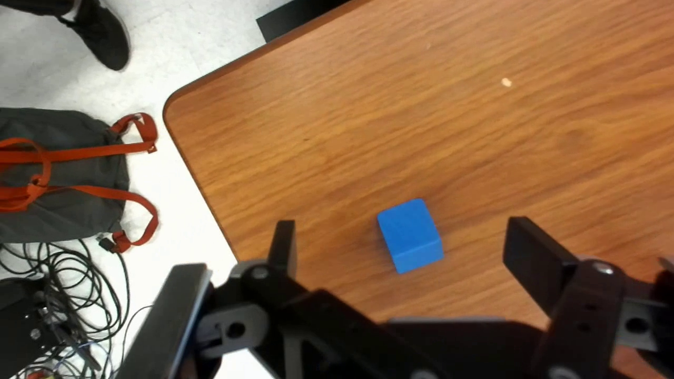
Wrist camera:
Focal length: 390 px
Determine whether the lone blue block at 410,232 or the gray backpack at 81,172 is closer to the camera.
Answer:
The lone blue block
Can I get the width of the lone blue block at 410,232?
Answer:
29 mm
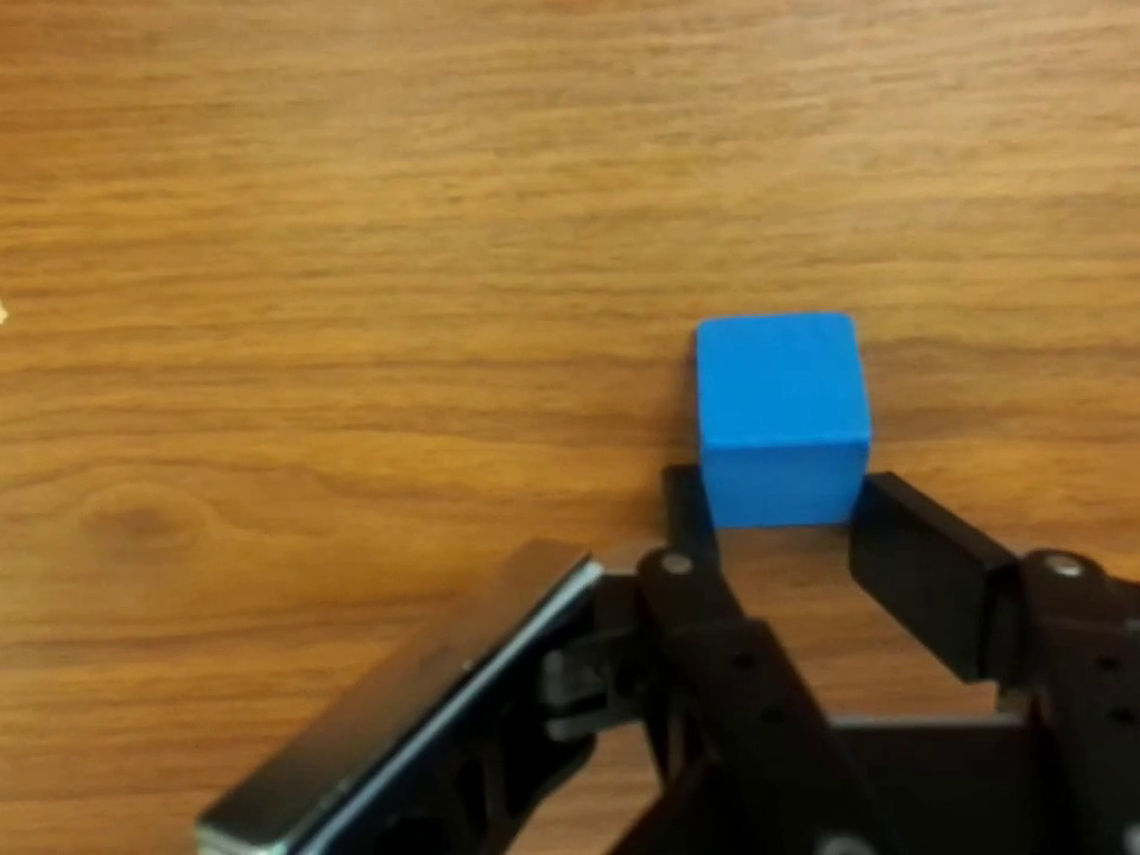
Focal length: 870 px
Can I get the width of the blue block at 783,393?
Answer:
30 mm
